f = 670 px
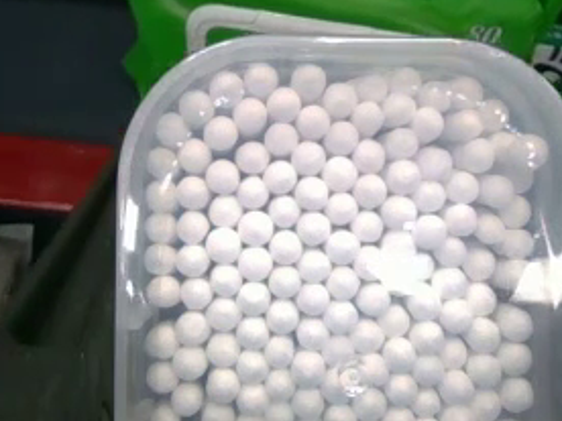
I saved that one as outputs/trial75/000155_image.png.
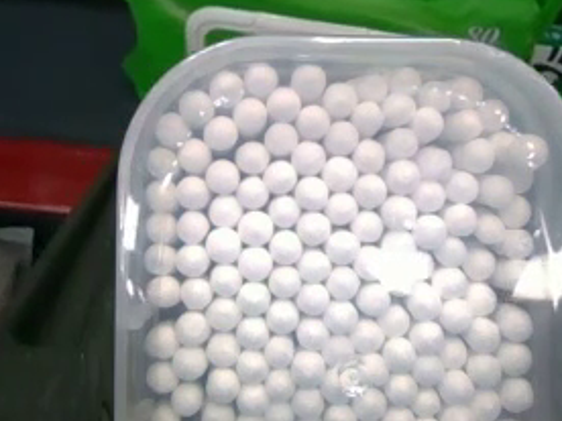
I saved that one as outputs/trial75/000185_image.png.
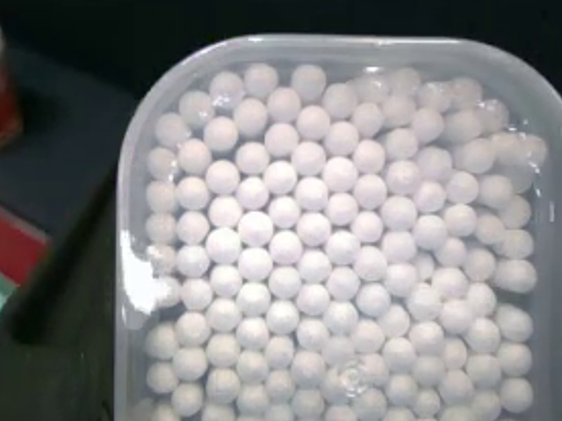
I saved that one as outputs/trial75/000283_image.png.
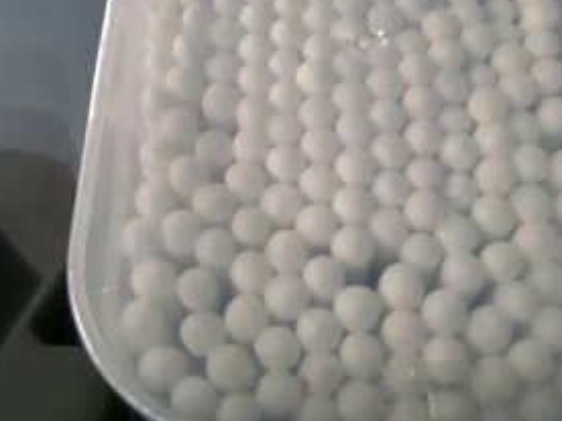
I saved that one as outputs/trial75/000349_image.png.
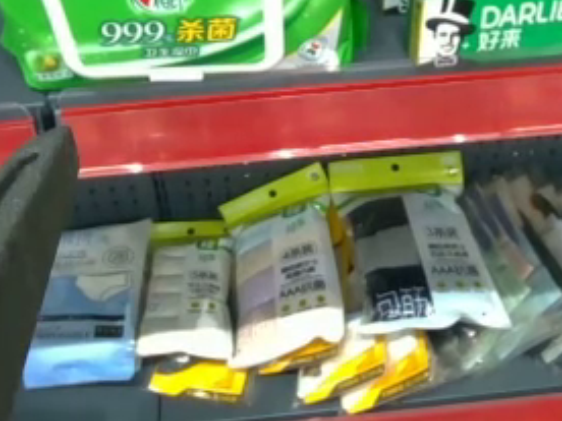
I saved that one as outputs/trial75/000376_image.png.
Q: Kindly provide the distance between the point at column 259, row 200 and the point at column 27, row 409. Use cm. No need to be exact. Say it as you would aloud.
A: Thirty-four centimetres
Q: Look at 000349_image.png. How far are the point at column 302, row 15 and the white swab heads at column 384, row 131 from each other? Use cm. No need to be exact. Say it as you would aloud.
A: Two centimetres
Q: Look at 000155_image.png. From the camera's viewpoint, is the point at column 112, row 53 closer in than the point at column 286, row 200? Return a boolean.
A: False
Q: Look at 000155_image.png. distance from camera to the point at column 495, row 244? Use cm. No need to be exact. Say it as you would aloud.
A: Ten centimetres
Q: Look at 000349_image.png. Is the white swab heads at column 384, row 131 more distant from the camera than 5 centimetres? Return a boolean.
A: True
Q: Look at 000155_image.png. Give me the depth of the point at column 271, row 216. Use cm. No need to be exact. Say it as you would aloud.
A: Ten centimetres
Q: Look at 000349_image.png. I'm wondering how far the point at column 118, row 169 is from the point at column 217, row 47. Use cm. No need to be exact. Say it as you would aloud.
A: Two centimetres
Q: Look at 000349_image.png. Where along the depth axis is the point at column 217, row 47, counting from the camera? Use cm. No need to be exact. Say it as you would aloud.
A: Nine centimetres
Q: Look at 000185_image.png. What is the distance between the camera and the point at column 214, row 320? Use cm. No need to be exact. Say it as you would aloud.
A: Ten centimetres
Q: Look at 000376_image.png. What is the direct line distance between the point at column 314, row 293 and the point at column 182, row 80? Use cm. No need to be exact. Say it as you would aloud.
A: Thirty-nine centimetres
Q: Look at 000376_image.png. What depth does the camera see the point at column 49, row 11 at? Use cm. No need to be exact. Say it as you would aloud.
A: Thirty-two centimetres
